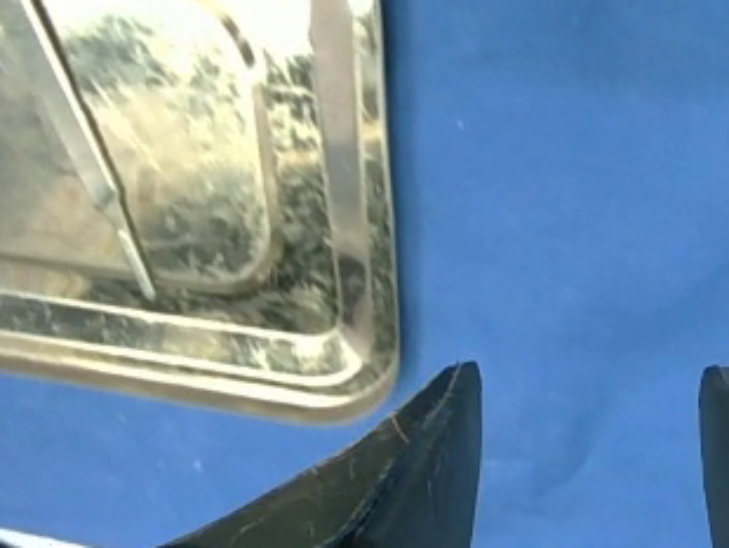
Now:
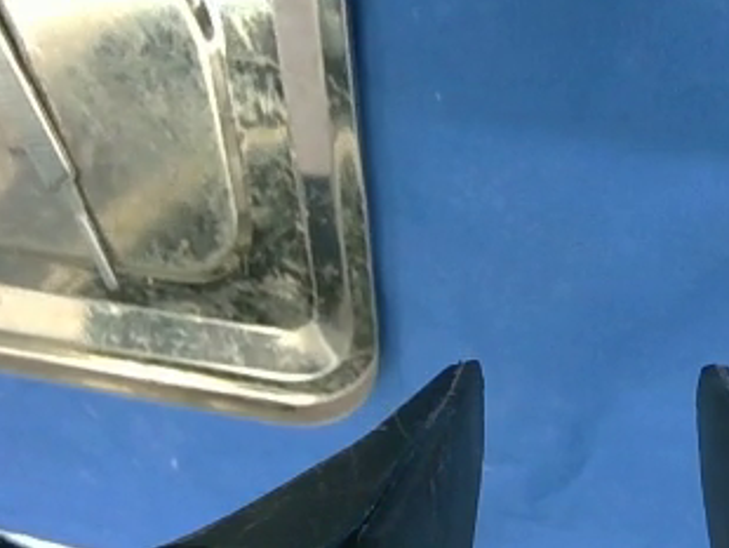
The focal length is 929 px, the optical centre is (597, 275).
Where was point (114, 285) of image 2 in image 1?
[151, 296]
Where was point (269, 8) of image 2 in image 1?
[308, 45]
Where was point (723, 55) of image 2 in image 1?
[713, 88]
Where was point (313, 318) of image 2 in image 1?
[337, 326]
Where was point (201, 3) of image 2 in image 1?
[245, 40]
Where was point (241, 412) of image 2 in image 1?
[265, 415]
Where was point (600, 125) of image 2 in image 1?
[605, 150]
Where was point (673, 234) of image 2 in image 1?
[668, 246]
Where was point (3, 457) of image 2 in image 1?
[32, 462]
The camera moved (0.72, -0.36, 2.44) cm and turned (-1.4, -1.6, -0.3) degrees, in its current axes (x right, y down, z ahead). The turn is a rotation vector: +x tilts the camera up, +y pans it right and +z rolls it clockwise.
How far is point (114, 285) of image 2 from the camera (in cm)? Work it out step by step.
In image 1: (151, 296)
Lens distortion: small
With the camera's turn undone = (151, 296) rotated by (1.4, 1.6, 0.3) degrees = (183, 271)
Shift in x = 183 − 114 = 69 px
Pixels from centre = 183 − 597 = -414 px
Depth = (focal length × move right − pixels from centre × move ahead) ÷ shift = (929 × 0.72 − (-414) × 2.44) ÷ 69 = (668.88 − (-1010.16)) ÷ 69 = 1679.04 ÷ 69 = 24.3 cm
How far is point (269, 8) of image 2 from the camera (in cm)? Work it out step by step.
In image 1: (308, 45)
Lens distortion: small
With the camera's turn undone = (308, 45) rotated by (1.4, 1.6, 0.3) degrees = (336, 21)
Shift in x = 336 − 269 = 67 px
Pixels from centre = 336 − 597 = -261 px
Depth = (focal length × move right − pixels from centre × move ahead) ÷ shift = (929 × 0.72 − (-261) × 2.44) ÷ 67 = (668.88 − (-636.84)) ÷ 67 = 1305.72 ÷ 67 = 19.5 cm
